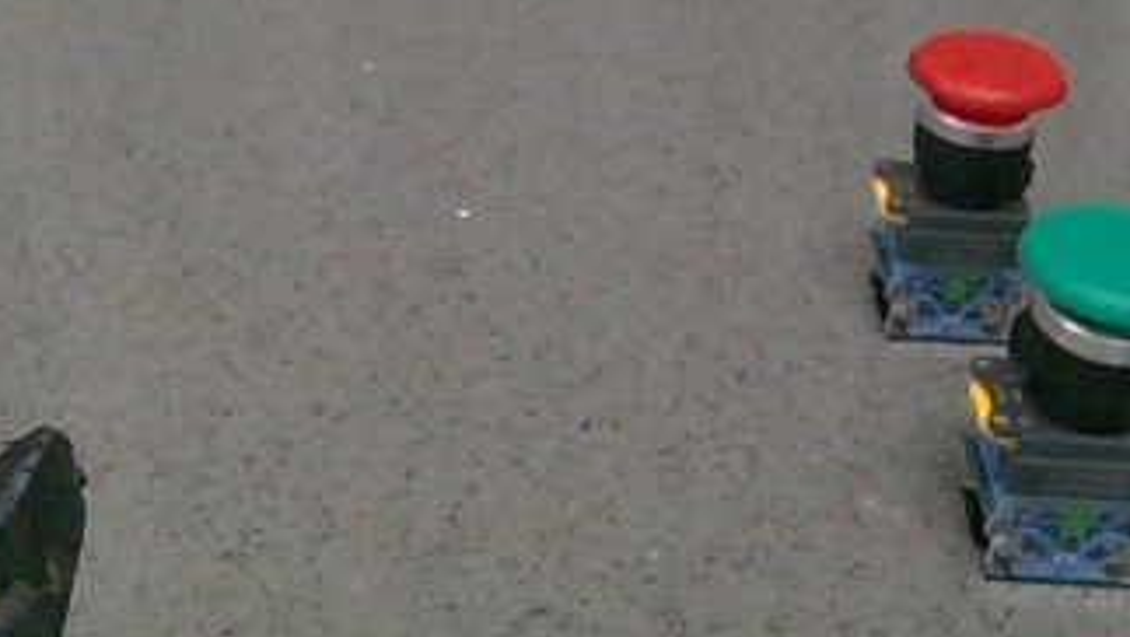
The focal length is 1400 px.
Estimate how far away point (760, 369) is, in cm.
35.7
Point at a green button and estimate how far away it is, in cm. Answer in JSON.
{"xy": [1114, 267], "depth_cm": 26.4}
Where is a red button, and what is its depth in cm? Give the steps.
Position in the image: (981, 75)
Opposite edges: (914, 78), (1065, 78)
Span in pixels = 1065 - 914 = 151 px
Real span ≈ 3.6 cm
Depth = focal length × real span / span in pixels = 1400 × 3.6 / 151 = 33.4 cm
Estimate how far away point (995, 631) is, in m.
0.28
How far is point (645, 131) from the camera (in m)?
0.47
